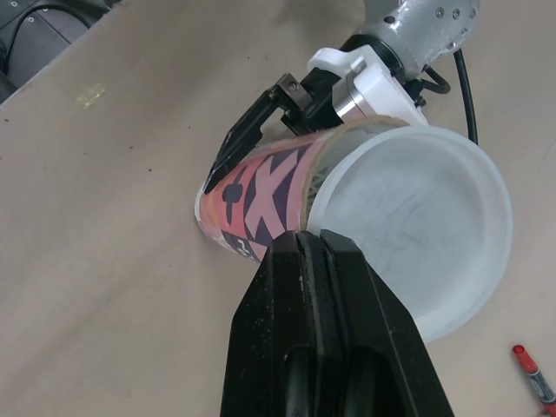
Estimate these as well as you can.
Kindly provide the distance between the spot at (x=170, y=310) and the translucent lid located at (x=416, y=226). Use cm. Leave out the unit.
18.5

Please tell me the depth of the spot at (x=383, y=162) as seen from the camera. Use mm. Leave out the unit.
113

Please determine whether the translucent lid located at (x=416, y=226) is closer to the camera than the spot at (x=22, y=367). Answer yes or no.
yes

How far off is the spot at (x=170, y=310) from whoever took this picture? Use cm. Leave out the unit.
23.9

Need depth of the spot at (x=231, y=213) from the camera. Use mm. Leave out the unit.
159

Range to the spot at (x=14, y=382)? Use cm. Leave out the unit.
20.8

